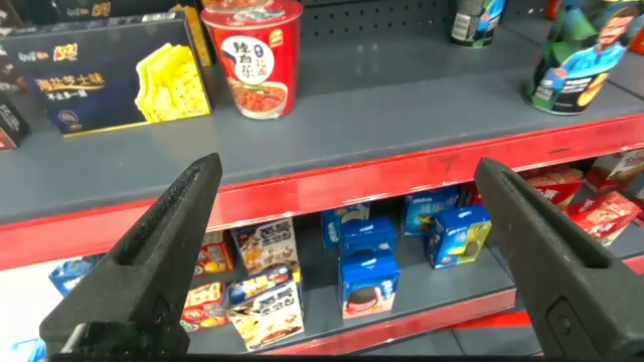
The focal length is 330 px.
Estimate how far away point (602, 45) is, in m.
0.32
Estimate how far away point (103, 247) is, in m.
0.30
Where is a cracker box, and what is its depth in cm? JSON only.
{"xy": [461, 226], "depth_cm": 61.1}
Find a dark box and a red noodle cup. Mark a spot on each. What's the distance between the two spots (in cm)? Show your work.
Dark box: at (111, 69), depth ≈ 32.3 cm
Red noodle cup: at (254, 25), depth ≈ 29.1 cm
Offset in the image plane ≈ 14.9 cm
Depth offset = 32.3 − 29.1 = 3.2 cm
Straight-line distance = √(offset in the image plane² + depth offset²) = √(14.9² + 3.2²) = 15.2 cm
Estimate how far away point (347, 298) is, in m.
0.57
